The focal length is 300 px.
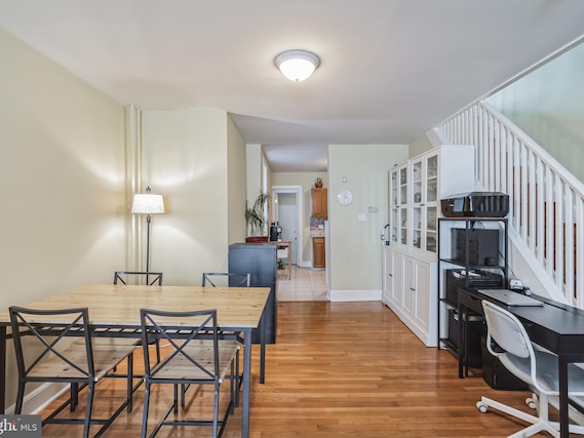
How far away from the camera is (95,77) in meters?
2.40

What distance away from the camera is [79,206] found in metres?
2.44

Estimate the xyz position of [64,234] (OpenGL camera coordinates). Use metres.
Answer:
(-1.71, -0.12, -2.28)

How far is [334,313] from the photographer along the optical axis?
159 inches

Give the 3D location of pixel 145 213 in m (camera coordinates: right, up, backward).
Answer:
(-1.45, 0.05, -2.98)

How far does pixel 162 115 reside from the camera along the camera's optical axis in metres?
3.16

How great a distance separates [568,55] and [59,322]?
15.9ft

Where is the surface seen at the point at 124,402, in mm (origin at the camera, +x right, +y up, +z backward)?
(-1182, -1301, -2138)

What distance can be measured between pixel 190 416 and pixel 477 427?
5.99 feet

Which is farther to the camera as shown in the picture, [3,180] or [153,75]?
[153,75]

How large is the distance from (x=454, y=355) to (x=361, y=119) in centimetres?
259

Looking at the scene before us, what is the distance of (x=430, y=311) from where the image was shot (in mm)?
2974

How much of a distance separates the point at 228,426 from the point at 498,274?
2503 mm

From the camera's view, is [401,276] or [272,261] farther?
[401,276]

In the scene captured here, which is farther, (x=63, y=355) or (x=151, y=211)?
(x=151, y=211)

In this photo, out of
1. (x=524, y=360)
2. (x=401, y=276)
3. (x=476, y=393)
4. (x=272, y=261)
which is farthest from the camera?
(x=401, y=276)

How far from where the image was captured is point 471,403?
2078 millimetres

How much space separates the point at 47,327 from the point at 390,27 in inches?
103

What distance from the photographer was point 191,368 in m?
1.70

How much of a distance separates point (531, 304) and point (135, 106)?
12.2ft

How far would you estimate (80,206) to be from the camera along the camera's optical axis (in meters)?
2.45

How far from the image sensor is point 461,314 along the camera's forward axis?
8.03ft

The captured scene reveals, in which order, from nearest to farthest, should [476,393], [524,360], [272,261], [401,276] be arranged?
[524,360] → [476,393] → [272,261] → [401,276]
